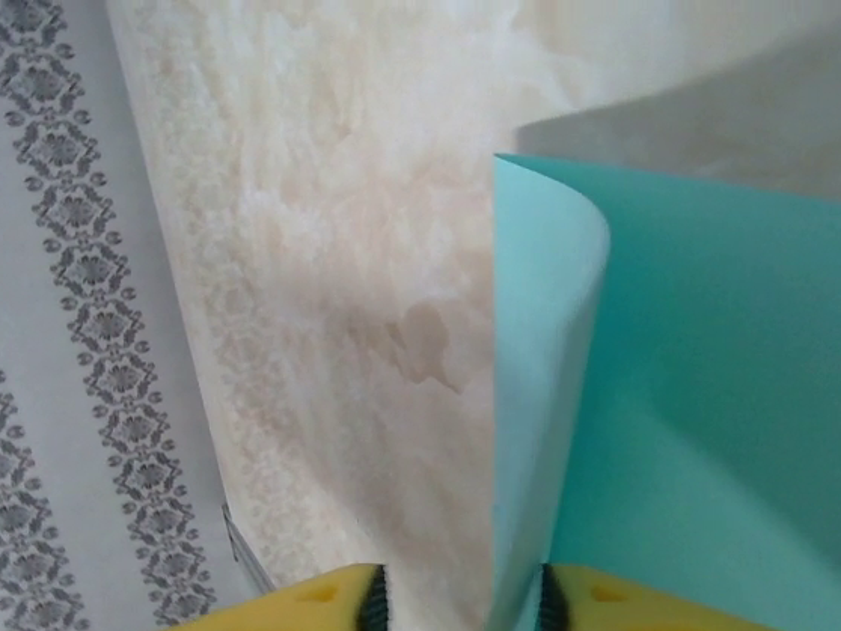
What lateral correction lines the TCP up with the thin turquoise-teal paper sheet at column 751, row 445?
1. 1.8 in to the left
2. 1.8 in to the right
2
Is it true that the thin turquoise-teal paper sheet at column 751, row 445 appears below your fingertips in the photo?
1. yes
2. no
2
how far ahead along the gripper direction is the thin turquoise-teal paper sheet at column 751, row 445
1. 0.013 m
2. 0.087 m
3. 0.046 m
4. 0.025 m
1
